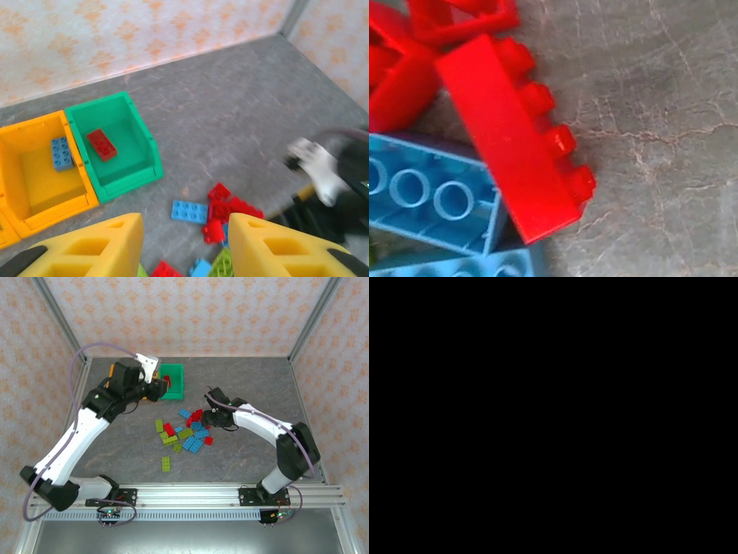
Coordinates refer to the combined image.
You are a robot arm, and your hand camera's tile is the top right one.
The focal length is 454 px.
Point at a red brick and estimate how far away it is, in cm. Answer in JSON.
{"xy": [514, 138], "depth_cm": 13.8}
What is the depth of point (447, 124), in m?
0.173
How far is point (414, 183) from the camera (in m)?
0.159
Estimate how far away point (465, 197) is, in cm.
16.0
